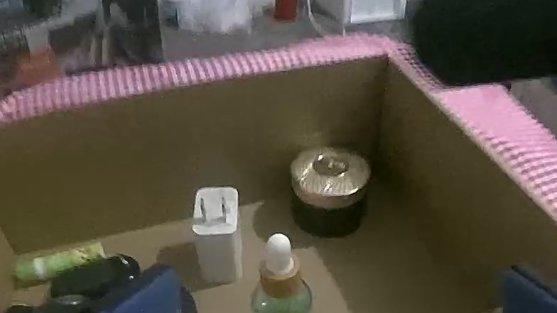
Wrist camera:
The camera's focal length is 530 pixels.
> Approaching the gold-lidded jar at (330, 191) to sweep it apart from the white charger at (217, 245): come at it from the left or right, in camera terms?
left
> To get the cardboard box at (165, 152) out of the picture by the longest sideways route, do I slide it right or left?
right
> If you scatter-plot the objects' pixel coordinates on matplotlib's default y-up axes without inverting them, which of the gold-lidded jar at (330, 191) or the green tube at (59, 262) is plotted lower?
the gold-lidded jar
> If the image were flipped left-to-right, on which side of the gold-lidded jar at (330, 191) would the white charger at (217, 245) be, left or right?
right
